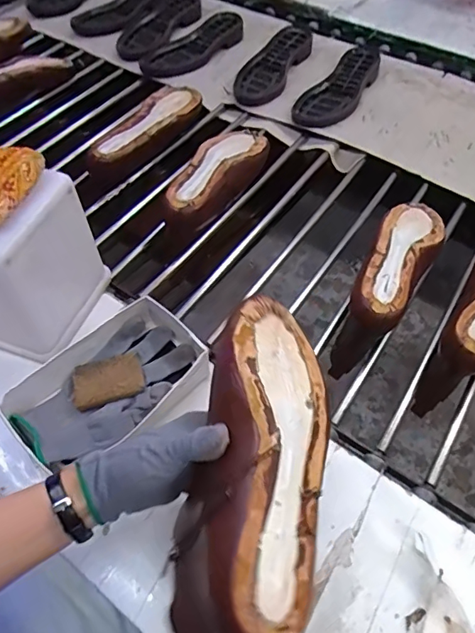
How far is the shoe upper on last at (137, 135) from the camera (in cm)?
81.8
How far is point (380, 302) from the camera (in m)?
0.62
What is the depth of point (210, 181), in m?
0.71
